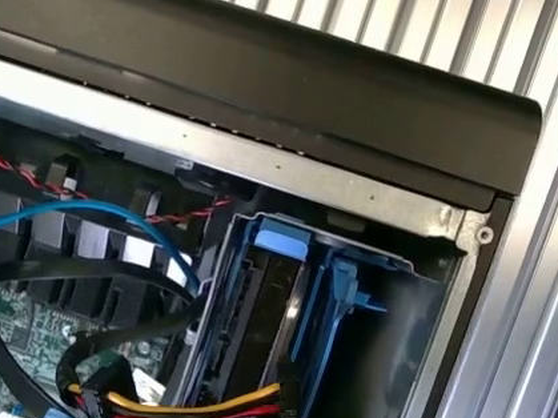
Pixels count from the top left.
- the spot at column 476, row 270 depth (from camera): 152 mm
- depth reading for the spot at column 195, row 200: 216 mm
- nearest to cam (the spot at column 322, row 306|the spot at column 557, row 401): The spot at column 322, row 306
